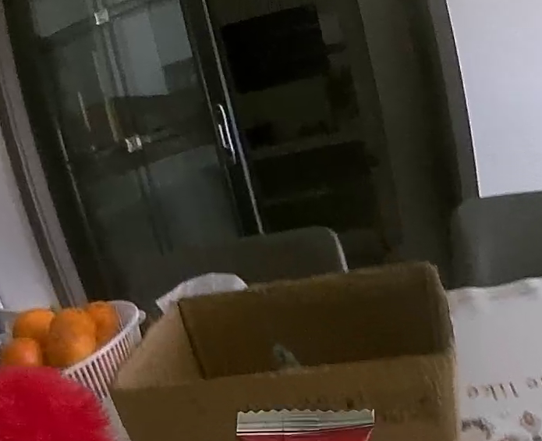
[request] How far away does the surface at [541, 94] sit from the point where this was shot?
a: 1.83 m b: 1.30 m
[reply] b: 1.30 m
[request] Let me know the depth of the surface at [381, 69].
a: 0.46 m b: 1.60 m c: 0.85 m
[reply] b: 1.60 m
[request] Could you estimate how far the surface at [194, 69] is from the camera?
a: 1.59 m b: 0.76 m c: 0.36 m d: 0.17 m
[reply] a: 1.59 m
